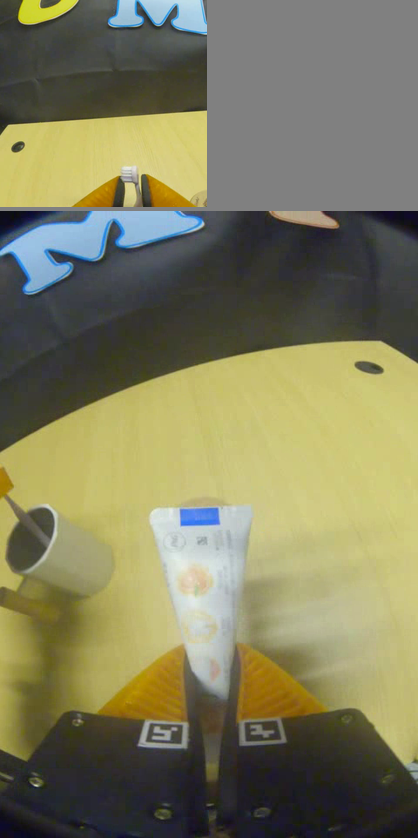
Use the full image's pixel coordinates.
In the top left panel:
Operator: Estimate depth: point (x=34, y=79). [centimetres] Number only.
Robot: 52.4
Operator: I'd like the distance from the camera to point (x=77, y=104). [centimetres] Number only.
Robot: 55.9
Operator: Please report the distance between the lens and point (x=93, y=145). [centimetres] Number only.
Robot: 39.5
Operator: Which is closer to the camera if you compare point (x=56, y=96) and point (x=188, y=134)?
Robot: point (x=188, y=134)
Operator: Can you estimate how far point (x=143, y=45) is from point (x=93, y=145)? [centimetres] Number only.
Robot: 42.9
